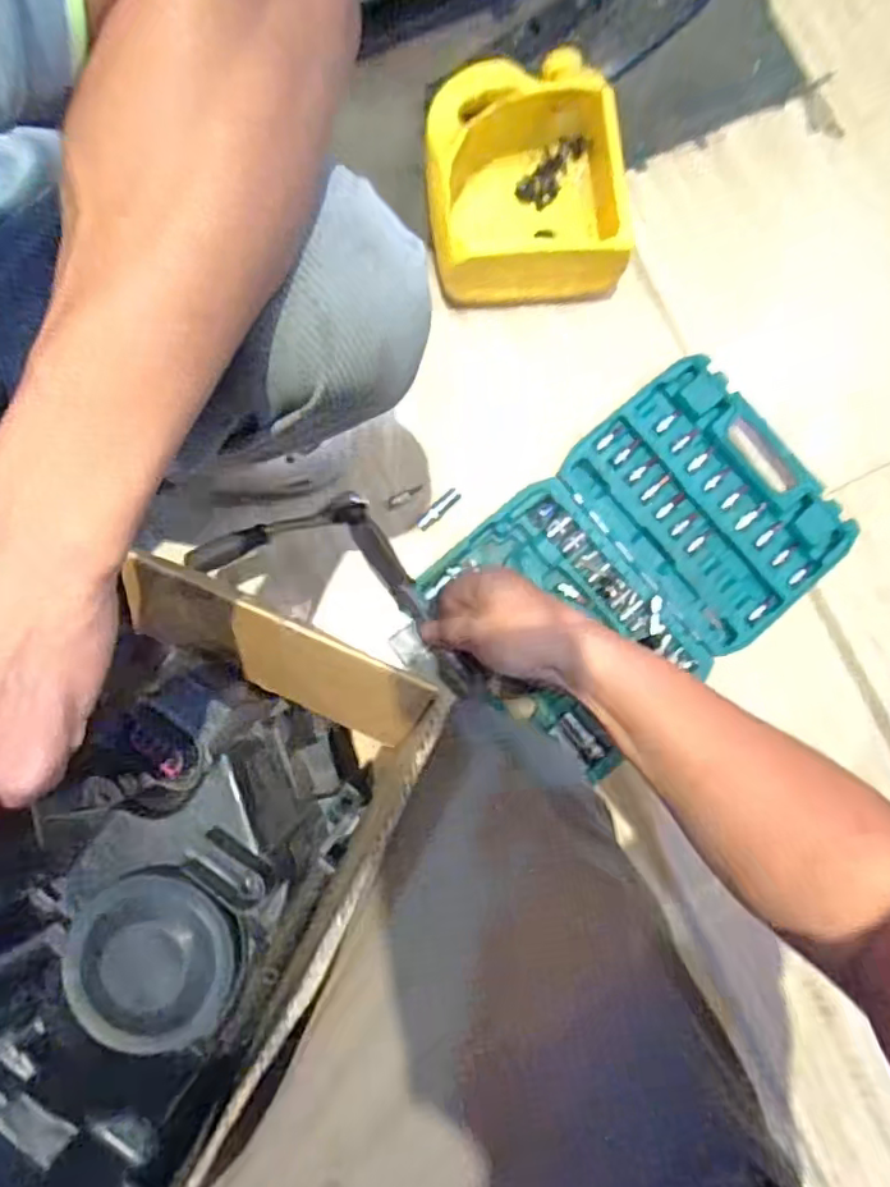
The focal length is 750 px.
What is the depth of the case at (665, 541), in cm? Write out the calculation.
Edge pixels: (517, 703), (794, 455)
Actual span ≈ 35.9 cm
Span in the image = √((794 − 517)² + (703 − 455)²) = 372 px
Depth = focal length × actual span / span in the image = 750 × 35.9 / 372 = 72.4 cm
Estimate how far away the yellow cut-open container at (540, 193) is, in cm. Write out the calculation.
Edge pixels: (559, 47), (559, 302)
Actual span ≈ 24.9 cm
Span in the image = 302 − 47 = 255 px
Depth = focal length × actual span / span in the image = 750 × 24.9 / 255 = 73.2 cm
